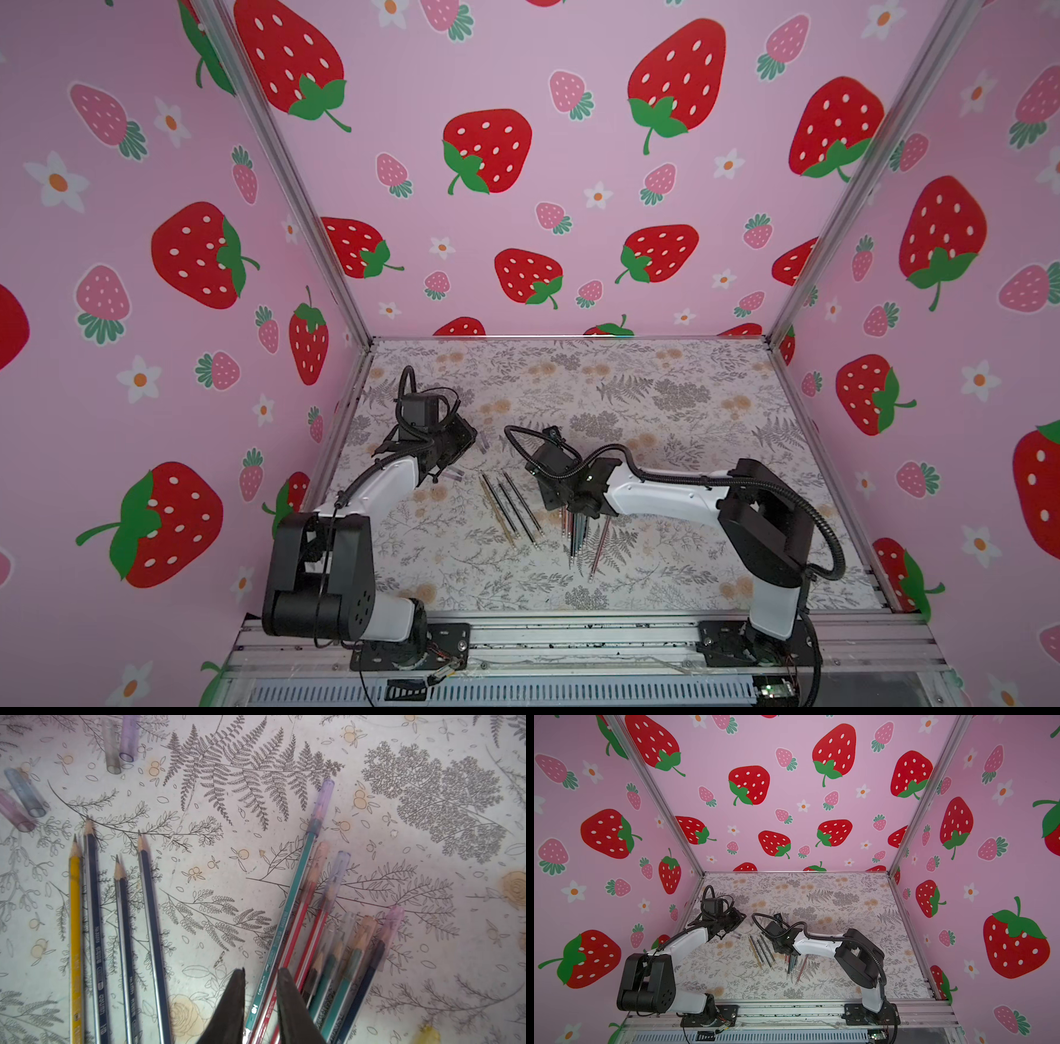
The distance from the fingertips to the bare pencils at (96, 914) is 13.7 cm.
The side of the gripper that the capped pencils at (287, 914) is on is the right.
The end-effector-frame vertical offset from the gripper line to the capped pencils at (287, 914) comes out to 0.3 cm up.
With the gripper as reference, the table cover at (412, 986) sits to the right.
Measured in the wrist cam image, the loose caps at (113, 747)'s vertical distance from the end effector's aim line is 11.1 cm up.
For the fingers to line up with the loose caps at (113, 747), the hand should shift 13.4 cm to the left.
